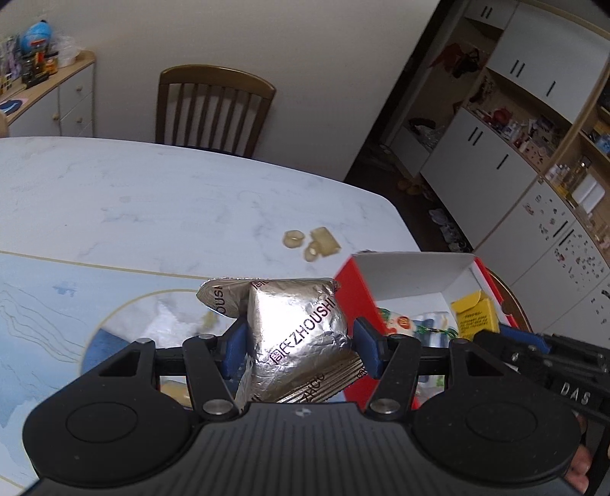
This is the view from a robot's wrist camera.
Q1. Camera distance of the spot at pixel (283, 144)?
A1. Approx. 126.8 centimetres.

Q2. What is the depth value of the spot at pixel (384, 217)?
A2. Approx. 59.8 centimetres.

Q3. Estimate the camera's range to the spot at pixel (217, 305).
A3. Approx. 15.7 centimetres.

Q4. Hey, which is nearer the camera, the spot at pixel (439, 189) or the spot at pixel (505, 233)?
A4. The spot at pixel (505, 233).

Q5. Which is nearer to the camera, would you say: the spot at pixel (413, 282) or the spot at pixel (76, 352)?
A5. The spot at pixel (76, 352).

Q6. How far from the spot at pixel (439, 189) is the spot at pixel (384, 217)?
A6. Approx. 204.5 centimetres.

